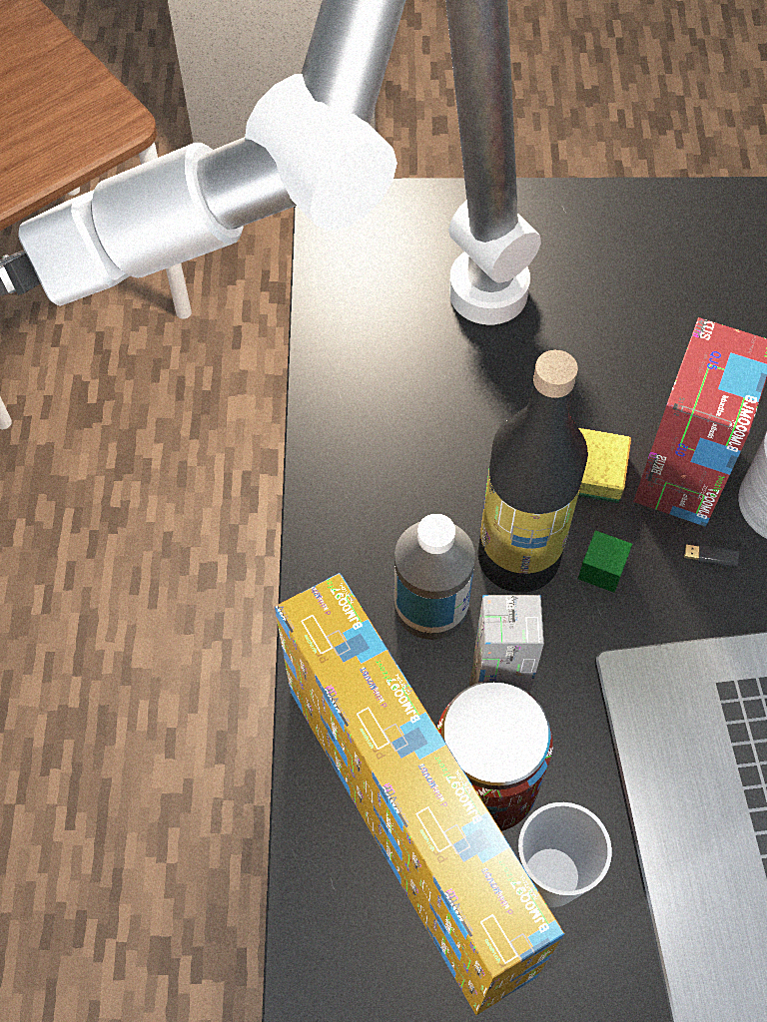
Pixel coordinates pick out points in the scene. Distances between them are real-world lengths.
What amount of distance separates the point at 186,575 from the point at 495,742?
3.981 ft

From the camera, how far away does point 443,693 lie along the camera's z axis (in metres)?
1.125

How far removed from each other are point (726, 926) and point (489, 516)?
0.377 m

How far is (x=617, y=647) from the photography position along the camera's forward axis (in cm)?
114.5

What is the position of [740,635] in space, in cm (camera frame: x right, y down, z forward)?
(31.5, 11.0, 113.8)

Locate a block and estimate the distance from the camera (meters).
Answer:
(604, 561), 1.146 meters

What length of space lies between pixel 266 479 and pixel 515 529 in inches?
46.04

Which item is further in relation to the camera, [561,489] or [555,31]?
[555,31]

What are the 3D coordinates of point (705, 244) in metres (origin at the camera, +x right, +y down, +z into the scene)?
(0.340, -0.282, 1.363)

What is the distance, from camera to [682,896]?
1030 mm

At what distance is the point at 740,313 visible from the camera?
4.328 ft

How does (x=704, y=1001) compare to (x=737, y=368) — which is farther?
(x=737, y=368)

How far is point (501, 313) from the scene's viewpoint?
4.250 feet

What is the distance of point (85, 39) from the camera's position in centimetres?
270.3

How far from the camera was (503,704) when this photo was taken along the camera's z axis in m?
0.982

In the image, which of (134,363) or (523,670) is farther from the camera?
(134,363)

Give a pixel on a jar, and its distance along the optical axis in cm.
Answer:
[499, 746], 96.6 cm

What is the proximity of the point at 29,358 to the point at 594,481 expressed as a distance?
1.418 metres

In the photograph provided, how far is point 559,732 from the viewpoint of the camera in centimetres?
110.8
